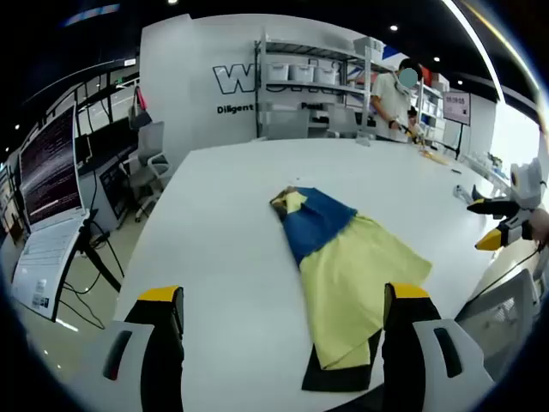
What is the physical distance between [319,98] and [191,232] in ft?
9.70

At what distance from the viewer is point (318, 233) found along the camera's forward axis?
36.1cm

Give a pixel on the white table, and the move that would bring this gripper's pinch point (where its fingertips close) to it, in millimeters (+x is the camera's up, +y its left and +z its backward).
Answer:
(215,240), offset (-22, 129, -238)

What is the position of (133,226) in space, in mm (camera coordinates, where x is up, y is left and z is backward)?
(-225, 1625, -1552)

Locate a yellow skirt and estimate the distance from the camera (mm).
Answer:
(356, 279), 274 mm

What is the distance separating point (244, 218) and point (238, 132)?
240.3 centimetres

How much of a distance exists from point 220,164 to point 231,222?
0.42 metres

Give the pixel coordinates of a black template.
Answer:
(339, 376)

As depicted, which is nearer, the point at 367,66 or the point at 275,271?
the point at 275,271

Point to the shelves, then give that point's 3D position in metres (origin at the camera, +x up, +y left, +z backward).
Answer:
(314, 85), at (1.509, -0.449, -1.887)

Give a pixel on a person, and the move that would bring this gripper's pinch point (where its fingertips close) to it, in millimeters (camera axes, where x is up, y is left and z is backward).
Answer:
(394, 99), offset (999, -1030, -1040)

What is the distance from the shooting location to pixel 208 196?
51.7 cm

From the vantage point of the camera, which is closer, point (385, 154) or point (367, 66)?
point (385, 154)

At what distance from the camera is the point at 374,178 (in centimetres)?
63.2

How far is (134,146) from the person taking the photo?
1.68m

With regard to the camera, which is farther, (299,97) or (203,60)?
(299,97)

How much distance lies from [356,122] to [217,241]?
2.71m

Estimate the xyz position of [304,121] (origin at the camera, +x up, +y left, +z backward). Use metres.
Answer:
(0.960, -0.300, -1.896)

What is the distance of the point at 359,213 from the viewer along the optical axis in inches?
17.18

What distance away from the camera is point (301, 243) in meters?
0.33

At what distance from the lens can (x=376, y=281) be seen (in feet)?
0.87

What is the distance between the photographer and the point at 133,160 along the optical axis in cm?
154.8
